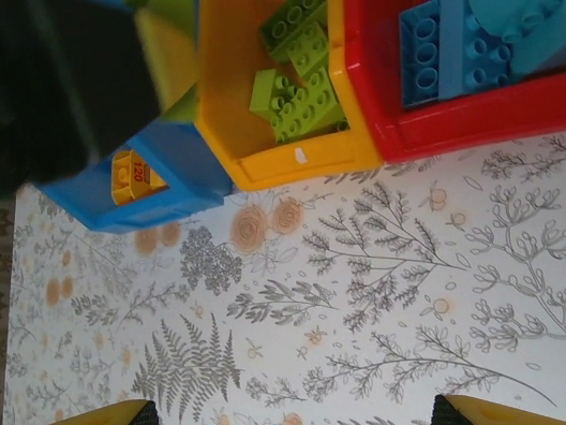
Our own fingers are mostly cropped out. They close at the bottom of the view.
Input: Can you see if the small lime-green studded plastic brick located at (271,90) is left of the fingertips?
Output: yep
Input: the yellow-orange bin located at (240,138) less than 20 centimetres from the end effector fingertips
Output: nope
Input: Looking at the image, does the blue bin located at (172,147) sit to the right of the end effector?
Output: nope
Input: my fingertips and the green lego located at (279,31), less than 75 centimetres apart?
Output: yep
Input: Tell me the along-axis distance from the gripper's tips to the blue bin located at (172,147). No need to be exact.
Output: approx. 25 centimetres
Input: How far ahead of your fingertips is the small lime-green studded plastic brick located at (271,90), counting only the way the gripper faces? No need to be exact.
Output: approx. 27 centimetres
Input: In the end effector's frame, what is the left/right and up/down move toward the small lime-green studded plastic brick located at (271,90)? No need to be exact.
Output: left by 1 centimetre; up by 5 centimetres
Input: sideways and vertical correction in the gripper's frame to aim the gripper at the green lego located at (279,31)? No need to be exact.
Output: left by 1 centimetre; up by 9 centimetres
